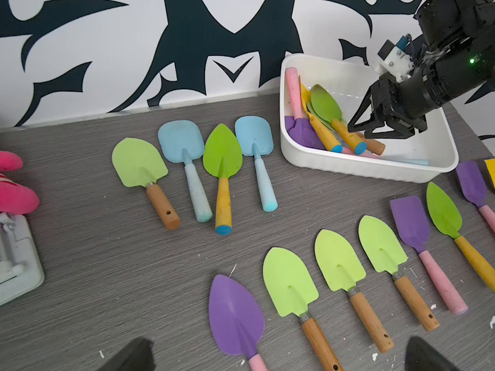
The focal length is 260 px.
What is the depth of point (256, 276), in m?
0.40
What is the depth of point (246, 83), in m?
0.59
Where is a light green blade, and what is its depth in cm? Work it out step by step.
Location: (287, 278)
Edge pixels: (268, 290), (308, 271)
Size in pixels = √((308 - 268)² + (290 - 271)²) = 44 px
Actual size ≈ 7.0 cm
Distance from the camera = focal length · actual size / size in pixels = 260 · 7.0 / 44 = 41.4 cm
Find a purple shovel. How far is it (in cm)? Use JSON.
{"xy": [235, 313], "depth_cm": 36.3}
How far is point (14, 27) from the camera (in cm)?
36.0
